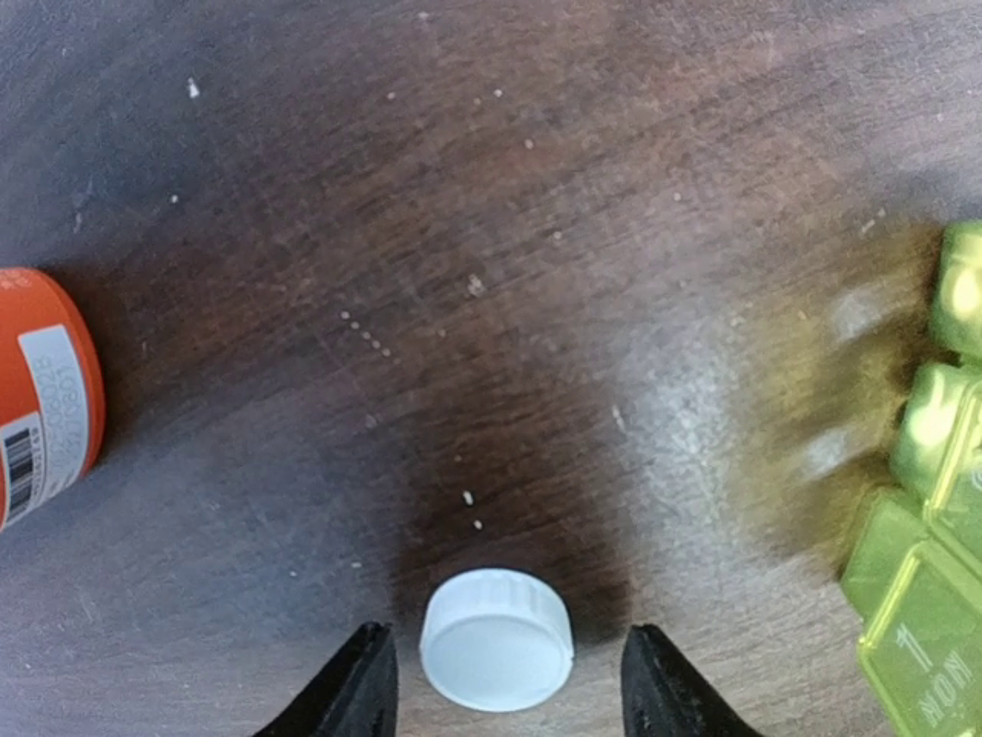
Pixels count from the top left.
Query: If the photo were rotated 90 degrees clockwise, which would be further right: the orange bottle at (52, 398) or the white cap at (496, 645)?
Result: the orange bottle
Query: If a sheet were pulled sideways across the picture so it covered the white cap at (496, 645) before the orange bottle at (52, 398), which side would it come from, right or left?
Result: right
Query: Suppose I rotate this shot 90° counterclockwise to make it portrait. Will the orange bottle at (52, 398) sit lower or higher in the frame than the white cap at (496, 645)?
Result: lower
